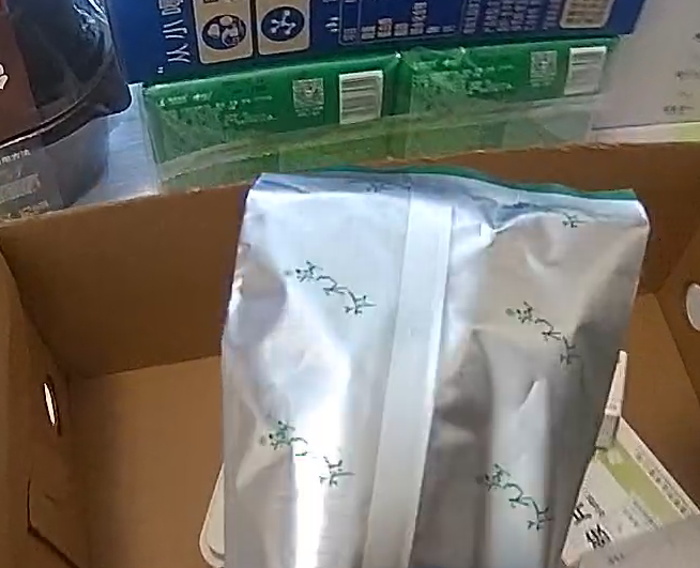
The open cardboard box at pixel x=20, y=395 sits 26.7 centimeters from the camera.
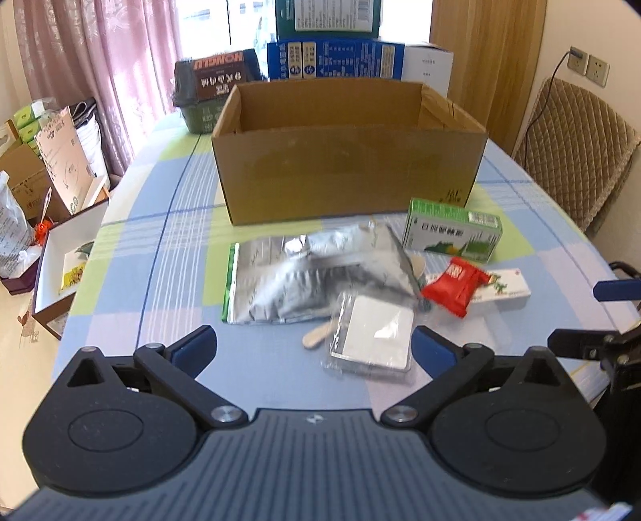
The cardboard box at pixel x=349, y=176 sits 32.6 centimeters from the camera.
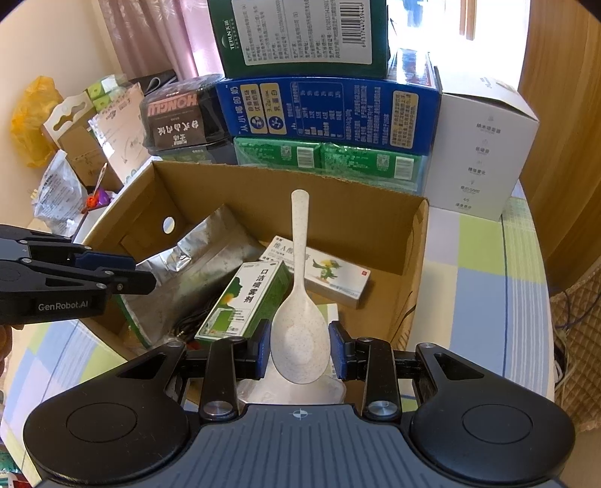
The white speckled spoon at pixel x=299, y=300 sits 14.3 centimeters from the camera.
